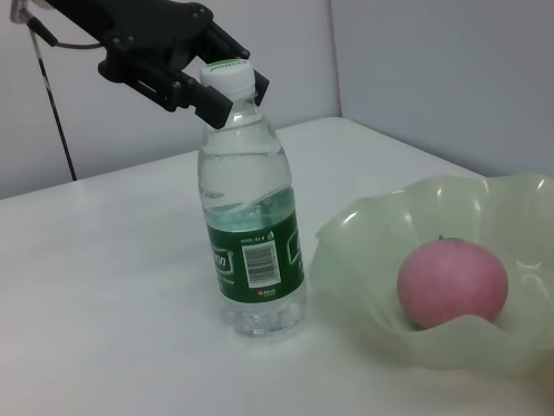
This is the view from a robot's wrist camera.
- Ranking the point at (486,403) and the point at (546,48) by distance from the camera, which comes out farther?
- the point at (546,48)
- What's the camera depth reading for the bottle at (250,243) in m?
- approx. 0.420 m
- How much greater is the camera distance to the point at (307,74) than to the point at (523,44) in m?
- approx. 0.313 m
